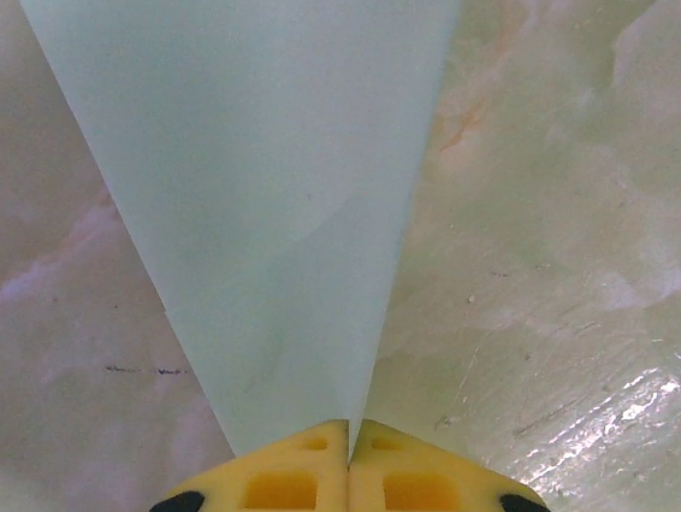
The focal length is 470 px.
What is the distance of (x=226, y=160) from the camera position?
11.0 centimetres

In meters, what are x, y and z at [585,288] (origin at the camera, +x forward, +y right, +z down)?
(0.102, 0.054, 0.007)

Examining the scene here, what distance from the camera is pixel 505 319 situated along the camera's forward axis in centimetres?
10.3

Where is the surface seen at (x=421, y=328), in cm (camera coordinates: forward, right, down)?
(10.5, 1.8, 1.6)

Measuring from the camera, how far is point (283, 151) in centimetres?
10.9

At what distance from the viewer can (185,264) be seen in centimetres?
11.0

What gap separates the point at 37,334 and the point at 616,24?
0.15 m

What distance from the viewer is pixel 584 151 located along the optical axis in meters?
0.10

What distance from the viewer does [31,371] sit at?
112mm

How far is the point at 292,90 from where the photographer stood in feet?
0.36

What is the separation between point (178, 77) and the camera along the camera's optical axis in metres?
0.11

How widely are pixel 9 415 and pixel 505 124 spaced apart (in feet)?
0.44

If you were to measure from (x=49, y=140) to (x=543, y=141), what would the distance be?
117mm

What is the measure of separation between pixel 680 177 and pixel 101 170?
0.13 m

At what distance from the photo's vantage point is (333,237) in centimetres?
10.7

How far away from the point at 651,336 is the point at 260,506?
8.7 centimetres

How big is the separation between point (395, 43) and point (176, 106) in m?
0.05

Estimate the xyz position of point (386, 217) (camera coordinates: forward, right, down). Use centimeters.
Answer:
(10.6, 1.0, -0.9)
